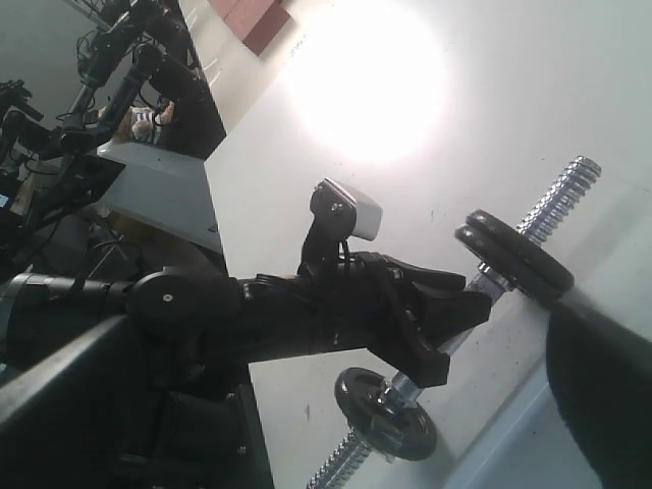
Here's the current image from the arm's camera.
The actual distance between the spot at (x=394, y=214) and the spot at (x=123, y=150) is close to 69.8 centimetres.
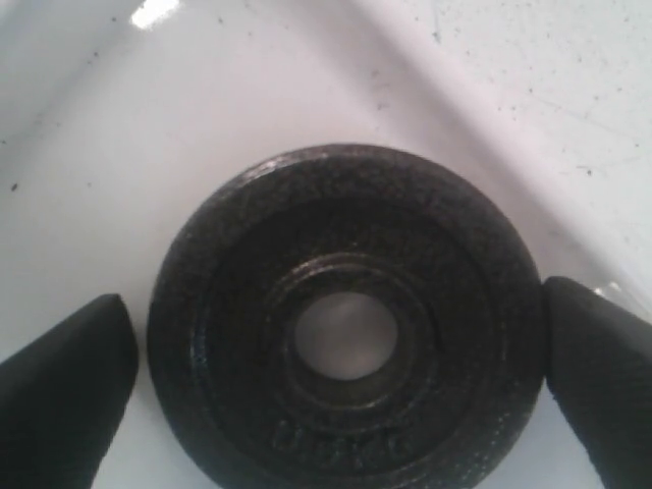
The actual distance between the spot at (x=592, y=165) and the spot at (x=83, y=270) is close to 12.6 centimetres.
